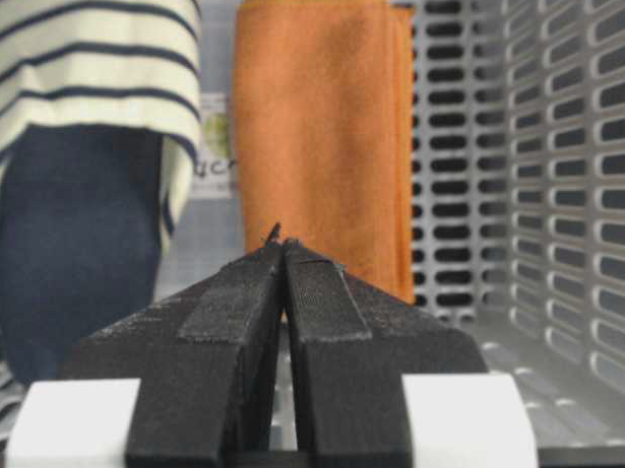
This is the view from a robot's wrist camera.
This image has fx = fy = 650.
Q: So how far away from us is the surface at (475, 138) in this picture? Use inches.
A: Approximately 16.4 inches
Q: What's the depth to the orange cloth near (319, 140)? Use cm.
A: Approximately 31.2 centimeters
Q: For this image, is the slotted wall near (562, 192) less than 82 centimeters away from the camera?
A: Yes
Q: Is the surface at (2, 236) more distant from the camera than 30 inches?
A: No
